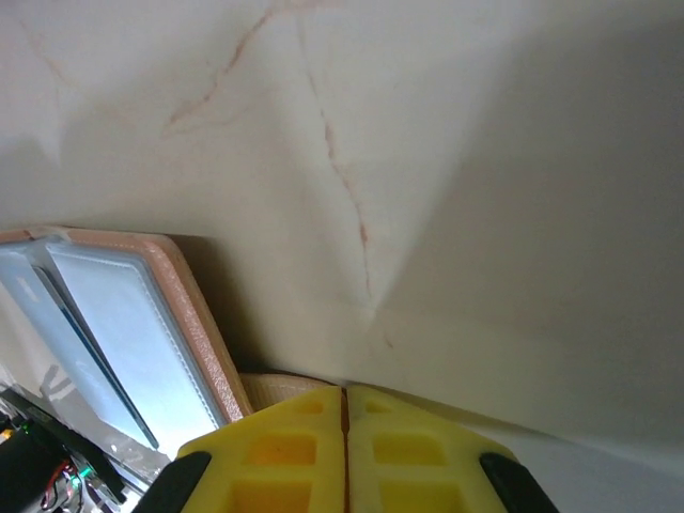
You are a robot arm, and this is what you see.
Is the spot at pixel (137, 31) set back farther from the camera than the spot at pixel (572, 135)? True or false?
True
Checking: how far is the spot at pixel (572, 135) from the spot at pixel (137, 31), in millimetres? Just the number.
71
distance from camera to the spot at pixel (105, 288), in millimetres? Just the number.
100
From where this photo was taken, how far away is the spot at pixel (292, 383), in millimetres? Just the number.
99
Which is farther out, the spot at pixel (397, 215) or the spot at pixel (169, 235)?
spot at pixel (169, 235)
